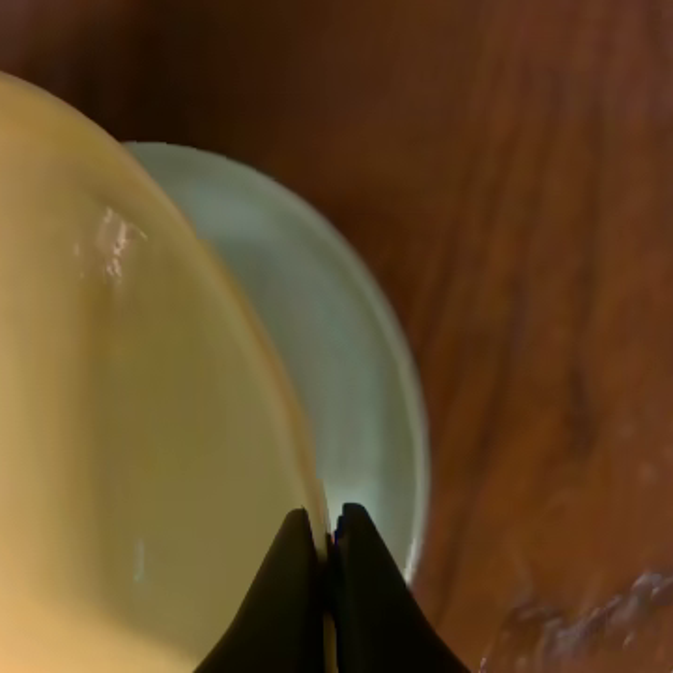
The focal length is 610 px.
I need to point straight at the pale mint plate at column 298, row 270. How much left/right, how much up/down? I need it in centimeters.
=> That's 0.4 cm left and 1.4 cm up.
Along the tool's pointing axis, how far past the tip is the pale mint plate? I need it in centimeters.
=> Looks like 9.8 cm.
